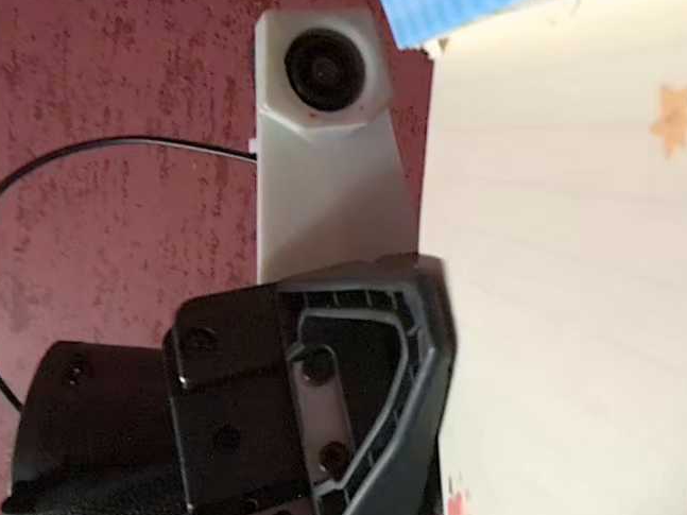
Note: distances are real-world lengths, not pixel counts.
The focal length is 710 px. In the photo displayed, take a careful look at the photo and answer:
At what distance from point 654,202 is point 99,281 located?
0.691m

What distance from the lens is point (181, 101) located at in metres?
0.699

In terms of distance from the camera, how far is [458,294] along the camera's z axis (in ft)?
0.444

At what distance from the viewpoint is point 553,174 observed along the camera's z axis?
0.092 m

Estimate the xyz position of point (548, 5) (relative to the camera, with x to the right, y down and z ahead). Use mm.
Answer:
(26, -31, 90)

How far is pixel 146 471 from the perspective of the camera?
0.268 meters

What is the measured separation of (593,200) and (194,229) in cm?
65.1

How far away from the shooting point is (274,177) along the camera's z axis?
22.6cm

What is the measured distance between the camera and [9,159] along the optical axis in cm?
70.7

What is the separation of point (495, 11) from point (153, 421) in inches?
8.20

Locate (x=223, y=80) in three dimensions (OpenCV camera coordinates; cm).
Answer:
(-9.3, -14.5, 69.6)

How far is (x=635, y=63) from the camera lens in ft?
0.233

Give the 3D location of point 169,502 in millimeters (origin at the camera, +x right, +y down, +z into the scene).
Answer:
(-51, 74, 270)

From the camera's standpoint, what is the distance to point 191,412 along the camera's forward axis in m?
0.206

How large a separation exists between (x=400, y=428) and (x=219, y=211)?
57.7 centimetres

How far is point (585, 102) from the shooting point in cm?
8.2
